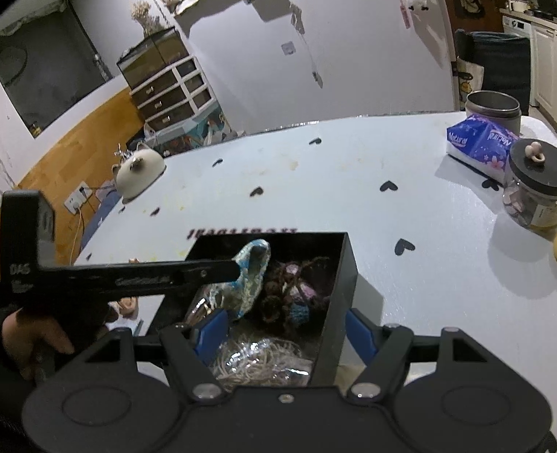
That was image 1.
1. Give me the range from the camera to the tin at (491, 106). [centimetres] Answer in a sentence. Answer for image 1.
Relative to the camera, the tin at (491, 106) sits at a depth of 33.7 centimetres.
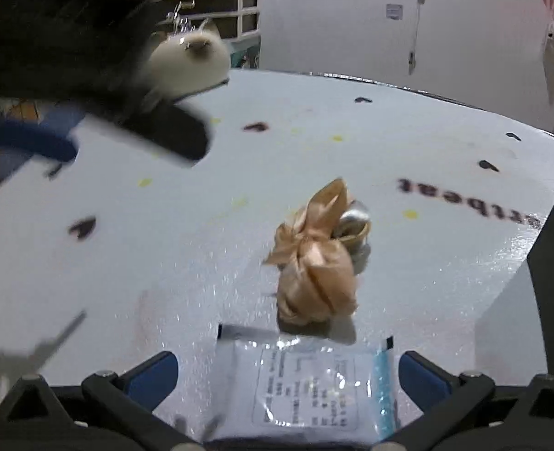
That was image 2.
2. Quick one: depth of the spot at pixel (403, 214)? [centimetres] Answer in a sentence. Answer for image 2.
From the lens, the spot at pixel (403, 214) is about 28.2 centimetres away.
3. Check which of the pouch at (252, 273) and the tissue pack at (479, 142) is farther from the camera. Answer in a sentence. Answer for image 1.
Of the pair the pouch at (252, 273) and the tissue pack at (479, 142), the one farther out is the tissue pack.
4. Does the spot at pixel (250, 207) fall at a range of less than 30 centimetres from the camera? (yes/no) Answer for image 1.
No.
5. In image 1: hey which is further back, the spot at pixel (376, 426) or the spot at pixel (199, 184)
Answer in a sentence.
Comparing the spot at pixel (199, 184) and the spot at pixel (376, 426), the more distant object is the spot at pixel (199, 184).
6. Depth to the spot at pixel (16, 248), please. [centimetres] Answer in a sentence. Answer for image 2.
Seen from the camera, the spot at pixel (16, 248) lies at a depth of 26.1 centimetres.
